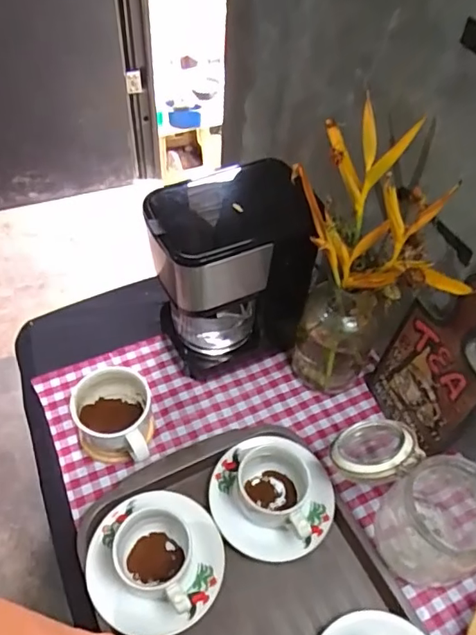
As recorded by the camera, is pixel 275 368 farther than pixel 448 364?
Yes

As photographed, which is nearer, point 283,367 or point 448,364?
point 448,364

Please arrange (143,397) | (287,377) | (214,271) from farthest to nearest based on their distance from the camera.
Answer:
1. (287,377)
2. (143,397)
3. (214,271)

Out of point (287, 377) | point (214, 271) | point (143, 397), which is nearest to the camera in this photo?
point (214, 271)

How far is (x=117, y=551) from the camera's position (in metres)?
0.53

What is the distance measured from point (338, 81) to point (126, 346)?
0.47 m

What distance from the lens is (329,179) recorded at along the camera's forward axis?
78.2cm

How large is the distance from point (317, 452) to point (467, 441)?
18.2 centimetres

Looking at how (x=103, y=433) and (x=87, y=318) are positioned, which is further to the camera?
(x=87, y=318)

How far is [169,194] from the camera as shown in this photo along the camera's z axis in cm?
59.8

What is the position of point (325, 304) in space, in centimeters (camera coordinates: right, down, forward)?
(11.5, -1.8, 67.2)

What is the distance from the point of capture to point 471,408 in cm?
54.2

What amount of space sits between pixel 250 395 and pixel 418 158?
371 millimetres

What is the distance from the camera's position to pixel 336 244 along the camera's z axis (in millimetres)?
560

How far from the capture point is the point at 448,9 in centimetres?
47.5

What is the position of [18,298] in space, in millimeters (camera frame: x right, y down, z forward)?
(-696, -61, 1594)

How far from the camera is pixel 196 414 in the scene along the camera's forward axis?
2.286 feet

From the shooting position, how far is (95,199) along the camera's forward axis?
1877 millimetres

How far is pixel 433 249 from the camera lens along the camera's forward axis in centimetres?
60.2

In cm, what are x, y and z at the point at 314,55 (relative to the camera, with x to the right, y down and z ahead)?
(10.8, -37.1, 72.3)

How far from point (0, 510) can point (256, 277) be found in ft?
3.35

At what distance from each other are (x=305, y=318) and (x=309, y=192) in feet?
0.64

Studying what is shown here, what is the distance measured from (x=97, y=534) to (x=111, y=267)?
4.425ft
